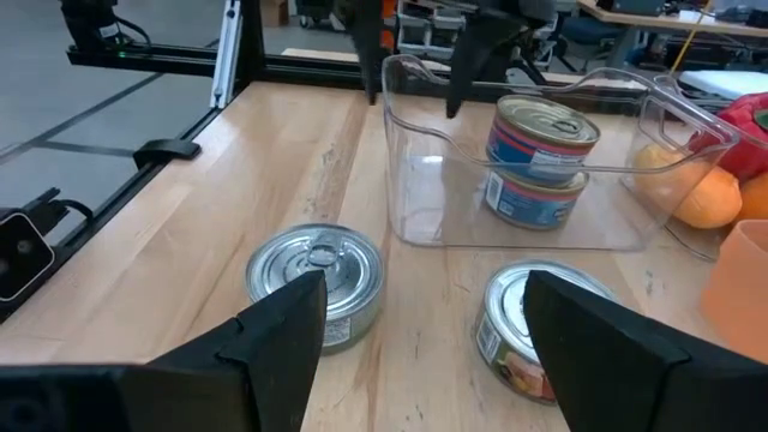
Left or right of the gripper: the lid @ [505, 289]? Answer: right
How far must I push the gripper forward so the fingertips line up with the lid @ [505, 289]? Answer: about 0.125 meters
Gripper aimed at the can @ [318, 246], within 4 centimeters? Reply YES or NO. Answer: NO
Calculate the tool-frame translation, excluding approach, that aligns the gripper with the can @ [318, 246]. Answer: left: 0.057 meters, down: 0.057 meters
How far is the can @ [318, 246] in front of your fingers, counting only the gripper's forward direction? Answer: about 0.150 meters
